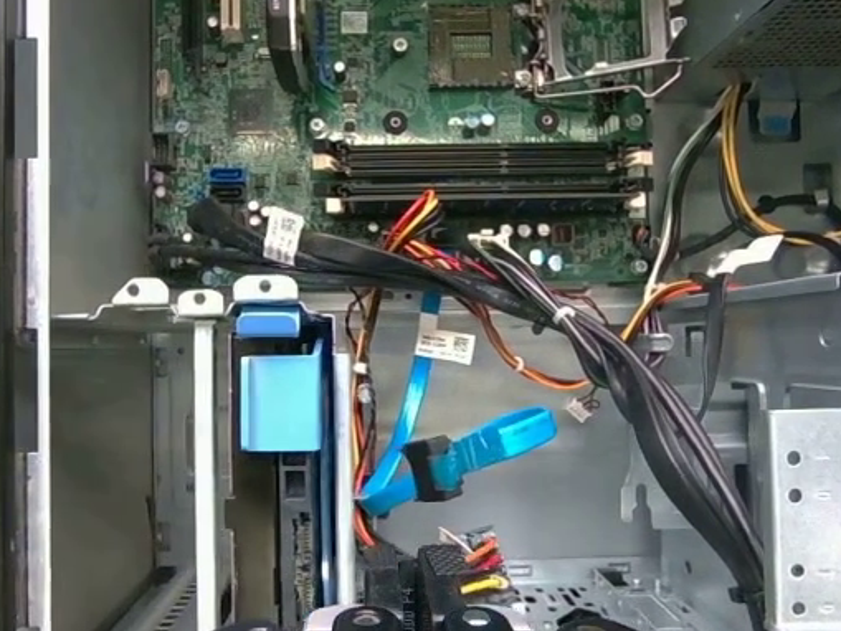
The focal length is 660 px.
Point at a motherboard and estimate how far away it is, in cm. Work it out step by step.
Pixel: (351, 68)
Edges: (154, 90), (647, 103)
Span in pixels = √((647 - 154)² + (103 - 90)²) = 493 px
Real span ≈ 24.1 cm
Depth = focal length × real span / span in pixels = 660 × 24.1 / 493 = 32.3 cm
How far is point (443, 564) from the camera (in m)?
0.15
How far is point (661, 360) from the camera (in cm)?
28.8
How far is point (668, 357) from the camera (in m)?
0.29
